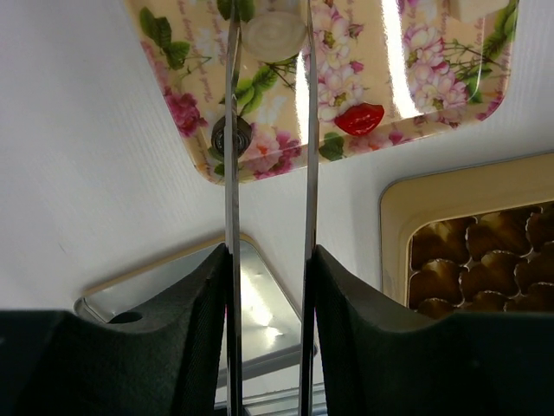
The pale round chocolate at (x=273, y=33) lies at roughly 20 centimeters from the camera.
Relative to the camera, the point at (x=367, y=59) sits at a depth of 21 centimeters.
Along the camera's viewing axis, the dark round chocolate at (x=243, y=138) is 23 centimeters out.
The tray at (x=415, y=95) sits 23 centimeters from the camera.
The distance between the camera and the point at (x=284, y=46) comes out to 20 centimeters.
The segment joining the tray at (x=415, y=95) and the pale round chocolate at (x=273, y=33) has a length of 10 centimeters.
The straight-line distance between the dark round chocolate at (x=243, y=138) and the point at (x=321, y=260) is 13 centimeters.
